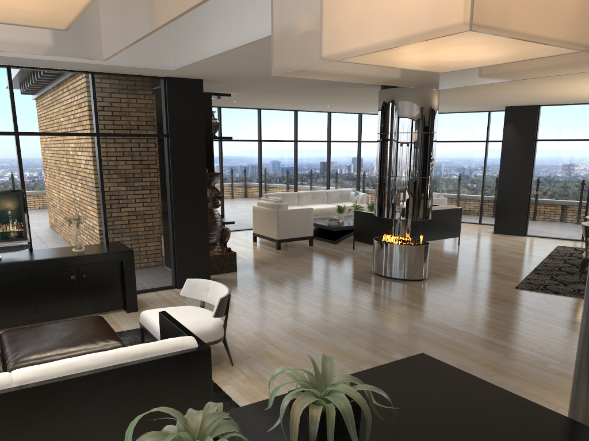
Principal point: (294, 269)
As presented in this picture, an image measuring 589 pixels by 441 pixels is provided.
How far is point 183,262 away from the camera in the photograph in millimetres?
6891

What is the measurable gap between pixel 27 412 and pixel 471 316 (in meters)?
4.71

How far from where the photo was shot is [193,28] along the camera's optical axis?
5.15 metres

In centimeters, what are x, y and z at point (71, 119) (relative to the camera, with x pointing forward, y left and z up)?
(590, 260, 174)

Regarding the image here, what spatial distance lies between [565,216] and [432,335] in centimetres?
705

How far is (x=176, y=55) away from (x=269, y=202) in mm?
4384

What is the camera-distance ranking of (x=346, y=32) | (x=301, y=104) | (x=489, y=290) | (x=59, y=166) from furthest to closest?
(x=301, y=104), (x=489, y=290), (x=59, y=166), (x=346, y=32)

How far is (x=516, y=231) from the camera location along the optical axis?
1110cm

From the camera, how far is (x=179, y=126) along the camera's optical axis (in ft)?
21.3

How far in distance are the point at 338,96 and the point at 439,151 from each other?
522 centimetres

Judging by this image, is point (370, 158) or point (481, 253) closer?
point (481, 253)

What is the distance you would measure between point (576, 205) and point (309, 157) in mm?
5971

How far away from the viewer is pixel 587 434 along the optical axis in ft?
4.86

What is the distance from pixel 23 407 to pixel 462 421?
206cm

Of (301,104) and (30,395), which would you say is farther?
(301,104)

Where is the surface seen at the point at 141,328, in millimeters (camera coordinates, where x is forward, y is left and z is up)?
(4664, 1408, -544)

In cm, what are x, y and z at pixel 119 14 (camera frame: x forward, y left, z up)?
(83, 29, 42)

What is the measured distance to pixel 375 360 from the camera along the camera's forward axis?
4.60 meters

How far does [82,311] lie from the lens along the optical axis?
598 cm

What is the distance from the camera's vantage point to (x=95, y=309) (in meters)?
5.79

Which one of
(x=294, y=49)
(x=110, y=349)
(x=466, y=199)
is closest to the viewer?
(x=294, y=49)

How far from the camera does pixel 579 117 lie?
10.1 m

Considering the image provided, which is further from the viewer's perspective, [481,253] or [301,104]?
[301,104]
